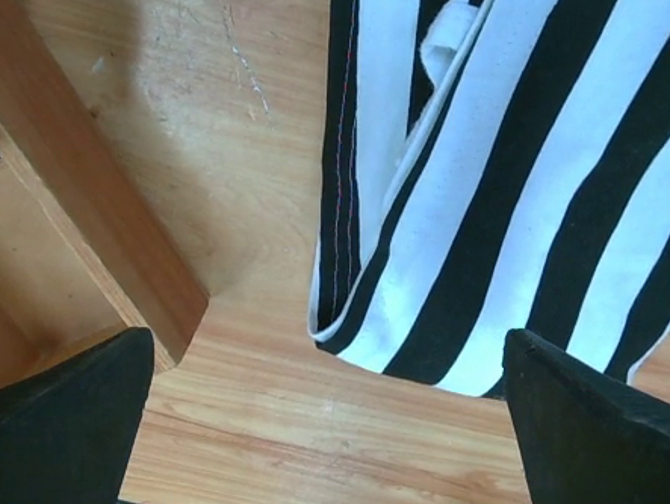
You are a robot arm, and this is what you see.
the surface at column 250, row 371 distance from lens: 26.9 cm.
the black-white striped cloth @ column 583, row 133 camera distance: 18.2 cm.
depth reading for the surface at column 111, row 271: 19.7 cm.
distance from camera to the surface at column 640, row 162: 18.7 cm.
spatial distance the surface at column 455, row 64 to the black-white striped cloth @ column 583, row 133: 4.9 cm.
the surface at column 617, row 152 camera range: 18.5 cm.
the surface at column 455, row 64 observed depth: 16.6 cm.
